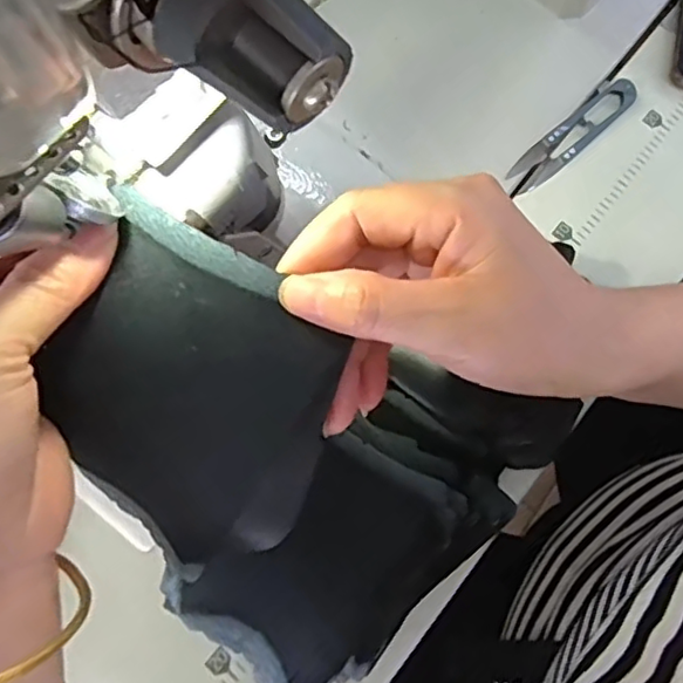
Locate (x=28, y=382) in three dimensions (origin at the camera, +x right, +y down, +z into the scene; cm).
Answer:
(-8.2, 0.8, 21.0)

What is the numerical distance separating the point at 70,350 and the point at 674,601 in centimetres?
23.2

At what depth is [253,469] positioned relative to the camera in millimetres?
248

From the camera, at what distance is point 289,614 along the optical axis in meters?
0.347

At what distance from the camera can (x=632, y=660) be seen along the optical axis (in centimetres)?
25.6

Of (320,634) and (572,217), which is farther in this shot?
(572,217)

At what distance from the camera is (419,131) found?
1.348ft

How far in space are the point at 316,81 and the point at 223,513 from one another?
0.183 m

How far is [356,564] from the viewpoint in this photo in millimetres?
342

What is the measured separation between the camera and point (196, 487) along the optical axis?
0.252m

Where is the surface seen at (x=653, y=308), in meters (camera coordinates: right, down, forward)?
(0.121, -0.012, 0.245)

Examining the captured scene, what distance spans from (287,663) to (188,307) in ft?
0.635

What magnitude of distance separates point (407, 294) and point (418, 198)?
3.2cm

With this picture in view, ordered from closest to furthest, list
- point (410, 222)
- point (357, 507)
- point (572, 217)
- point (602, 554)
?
point (410, 222)
point (357, 507)
point (572, 217)
point (602, 554)

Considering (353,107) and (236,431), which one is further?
(353,107)

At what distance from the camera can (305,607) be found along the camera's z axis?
34.6 cm

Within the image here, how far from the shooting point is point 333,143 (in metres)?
0.413

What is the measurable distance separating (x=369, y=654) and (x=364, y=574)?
3.7 centimetres

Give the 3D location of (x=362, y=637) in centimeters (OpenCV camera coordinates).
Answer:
(1.4, 13.3, 34.4)

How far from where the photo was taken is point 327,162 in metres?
0.413

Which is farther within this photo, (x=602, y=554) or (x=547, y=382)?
(x=602, y=554)

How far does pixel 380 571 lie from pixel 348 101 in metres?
0.266

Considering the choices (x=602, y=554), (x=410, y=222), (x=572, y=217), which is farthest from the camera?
(x=602, y=554)
